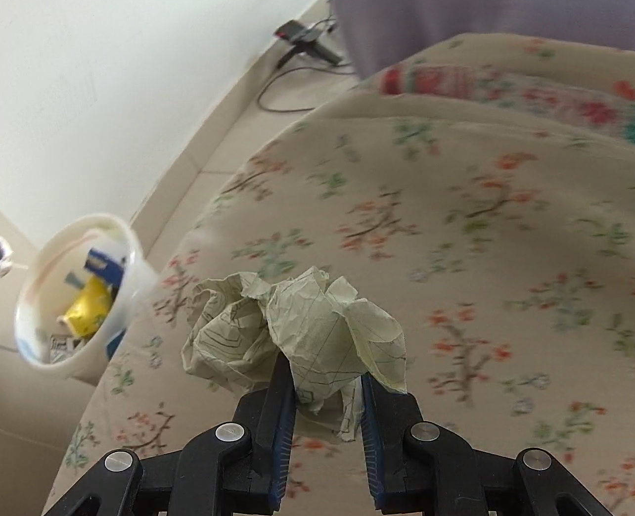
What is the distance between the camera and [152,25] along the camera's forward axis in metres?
0.522

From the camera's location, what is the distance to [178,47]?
2.020ft

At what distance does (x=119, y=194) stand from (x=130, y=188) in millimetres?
32

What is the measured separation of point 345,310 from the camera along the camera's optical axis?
90 millimetres

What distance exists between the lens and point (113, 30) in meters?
0.437

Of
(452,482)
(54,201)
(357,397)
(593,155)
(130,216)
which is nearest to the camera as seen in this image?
(452,482)

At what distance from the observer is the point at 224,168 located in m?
0.835

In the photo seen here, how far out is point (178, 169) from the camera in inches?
28.90

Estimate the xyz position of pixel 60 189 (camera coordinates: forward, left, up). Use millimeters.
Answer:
(444, 473, 126)

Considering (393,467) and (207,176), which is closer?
(393,467)

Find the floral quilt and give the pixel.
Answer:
[526, 276]

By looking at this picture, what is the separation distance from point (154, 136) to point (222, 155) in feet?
0.802

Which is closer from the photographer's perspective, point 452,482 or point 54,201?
point 452,482

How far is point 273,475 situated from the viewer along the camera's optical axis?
0.203 feet

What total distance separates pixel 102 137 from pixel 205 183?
342 mm

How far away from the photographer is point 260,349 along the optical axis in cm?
10.9

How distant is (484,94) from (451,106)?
2.6 cm

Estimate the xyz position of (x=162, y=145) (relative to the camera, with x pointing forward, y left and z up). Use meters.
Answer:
(0.667, 0.367, 0.266)
